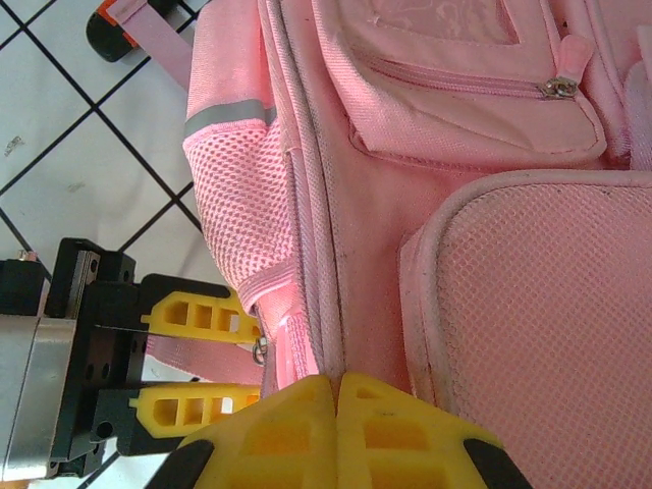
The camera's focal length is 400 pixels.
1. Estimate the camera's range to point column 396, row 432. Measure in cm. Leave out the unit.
7.1
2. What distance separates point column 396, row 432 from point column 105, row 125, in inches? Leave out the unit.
11.9
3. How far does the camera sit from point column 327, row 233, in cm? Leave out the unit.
10.1
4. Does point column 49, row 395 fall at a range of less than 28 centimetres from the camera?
yep
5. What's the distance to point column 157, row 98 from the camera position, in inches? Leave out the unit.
11.3
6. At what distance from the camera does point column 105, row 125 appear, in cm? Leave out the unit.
28.9
